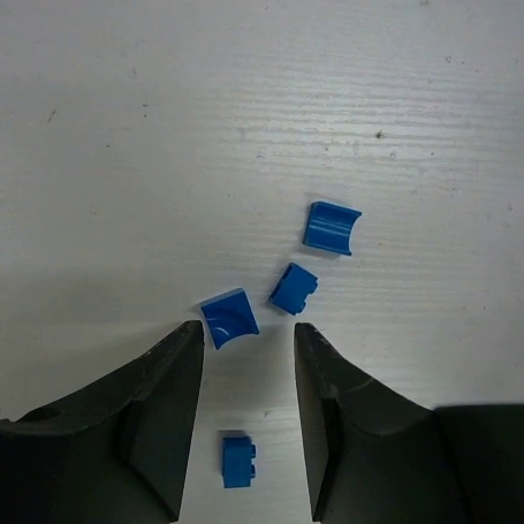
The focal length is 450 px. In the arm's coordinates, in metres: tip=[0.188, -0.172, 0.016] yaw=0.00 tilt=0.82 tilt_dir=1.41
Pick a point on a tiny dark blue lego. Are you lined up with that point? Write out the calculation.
Tiny dark blue lego: at (298, 282)
Spot straight below the gripper: (251, 327)
Error right in the image ~ 0.016 m
Error up in the image ~ 0.016 m
Image right, in the arm's axes = (cos(yaw), sin(yaw)) = (cos(0.00), sin(0.00)) = (1.000, 0.000)
Image up, in the arm's axes = (-sin(yaw), cos(yaw)) = (0.000, 1.000)
Move = error right * image right + error up * image up = 0.016 * (1.000, 0.000) + 0.016 * (0.000, 1.000) = (0.016, 0.016) m
New position = tip + move = (0.188, -0.172) + (0.016, 0.016) = (0.204, -0.156) m
Distance to move = sqrt(0.016**2 + 0.016**2) = 0.023 m
Lined up (within 0.02 m)? 0.023 >= 0.02, so no
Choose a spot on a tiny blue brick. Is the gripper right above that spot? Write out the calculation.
Tiny blue brick: at (237, 469)
Spot straight below the gripper: (251, 327)
Error right in the image ~ -0.005 m
Error up in the image ~ -0.051 m
Image right, in the arm's axes = (cos(yaw), sin(yaw)) = (cos(0.00), sin(0.00)) = (1.000, 0.000)
Image up, in the arm's axes = (-sin(yaw), cos(yaw)) = (0.000, 1.000)
Move = error right * image right + error up * image up = -0.005 * (1.000, 0.000) + (-0.051) * (0.000, 1.000) = (-0.005, -0.051) m
New position = tip + move = (0.188, -0.172) + (-0.005, -0.051) = (0.183, -0.223) m
Distance to move = sqrt((-0.005)**2 + (-0.051)**2) = 0.051 m
Lined up (within 0.02 m)? 0.051 >= 0.02, so no
